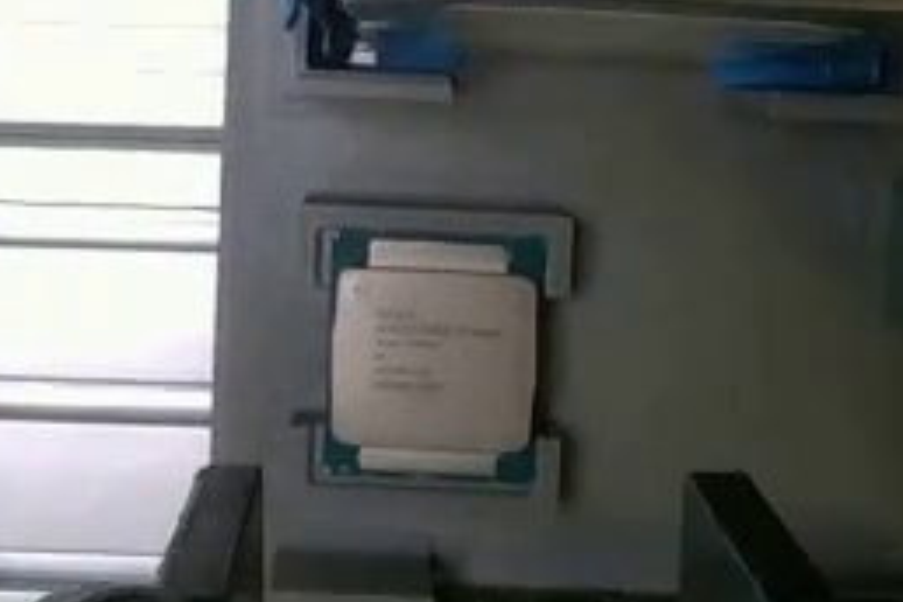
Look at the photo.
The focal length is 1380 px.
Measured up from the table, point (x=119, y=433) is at 0 centimetres.
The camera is 31 centimetres above the table.
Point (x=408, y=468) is 2 centimetres above the table.
